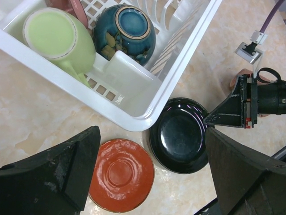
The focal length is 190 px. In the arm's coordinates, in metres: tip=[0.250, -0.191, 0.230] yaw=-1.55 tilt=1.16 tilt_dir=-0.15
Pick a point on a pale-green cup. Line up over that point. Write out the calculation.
Pale-green cup: at (59, 38)
Where the gripper would land: (108, 146)
Error right in the image ~ -0.082 m
Error up in the image ~ 0.110 m
Image right, in the arm's axes = (cos(yaw), sin(yaw)) = (cos(-1.55), sin(-1.55)) = (0.021, -1.000)
Image up, in the arm's axes = (-sin(yaw), cos(yaw)) = (1.000, 0.021)
Move = error right * image right + error up * image up = -0.082 * (0.021, -1.000) + 0.110 * (1.000, 0.021) = (0.108, 0.084) m
Goal = tip + move = (0.250, -0.191) + (0.108, 0.084) = (0.358, -0.107) m
Distance to move = sqrt(0.108**2 + 0.084**2) = 0.137 m
Lined up before the move (within 0.02 m)? 0.137 >= 0.02, so no
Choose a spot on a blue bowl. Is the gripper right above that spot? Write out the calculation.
Blue bowl: at (124, 27)
Where the gripper would land: (108, 146)
Error right in the image ~ 0.004 m
Error up in the image ~ 0.186 m
Image right, in the arm's axes = (cos(yaw), sin(yaw)) = (cos(-1.55), sin(-1.55)) = (0.021, -1.000)
Image up, in the arm's axes = (-sin(yaw), cos(yaw)) = (1.000, 0.021)
Move = error right * image right + error up * image up = 0.004 * (0.021, -1.000) + 0.186 * (1.000, 0.021) = (0.186, 0.000) m
Goal = tip + move = (0.250, -0.191) + (0.186, 0.000) = (0.436, -0.191) m
Distance to move = sqrt(0.186**2 + 0.000**2) = 0.186 m
Lined up (within 0.02 m)? 0.186 >= 0.02, so no
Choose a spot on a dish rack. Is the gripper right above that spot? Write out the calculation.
Dish rack: at (48, 66)
Where the gripper would land: (108, 146)
Error right in the image ~ -0.087 m
Error up in the image ~ 0.070 m
Image right, in the arm's axes = (cos(yaw), sin(yaw)) = (cos(-1.55), sin(-1.55)) = (0.021, -1.000)
Image up, in the arm's axes = (-sin(yaw), cos(yaw)) = (1.000, 0.021)
Move = error right * image right + error up * image up = -0.087 * (0.021, -1.000) + 0.070 * (1.000, 0.021) = (0.068, 0.088) m
Goal = tip + move = (0.250, -0.191) + (0.068, 0.088) = (0.318, -0.103) m
Distance to move = sqrt(0.068**2 + 0.088**2) = 0.111 m
Lined up (within 0.02 m)? 0.111 >= 0.02, so no
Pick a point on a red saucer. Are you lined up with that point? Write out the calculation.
Red saucer: at (121, 174)
Where the gripper would land: (108, 146)
Error right in the image ~ 0.027 m
Error up in the image ~ -0.046 m
Image right, in the arm's axes = (cos(yaw), sin(yaw)) = (cos(-1.55), sin(-1.55)) = (0.021, -1.000)
Image up, in the arm's axes = (-sin(yaw), cos(yaw)) = (1.000, 0.021)
Move = error right * image right + error up * image up = 0.027 * (0.021, -1.000) + (-0.046) * (1.000, 0.021) = (-0.045, -0.028) m
Goal = tip + move = (0.250, -0.191) + (-0.045, -0.028) = (0.205, -0.219) m
Distance to move = sqrt((-0.045)**2 + (-0.028)**2) = 0.053 m
Lined up (within 0.02 m)? 0.053 >= 0.02, so no
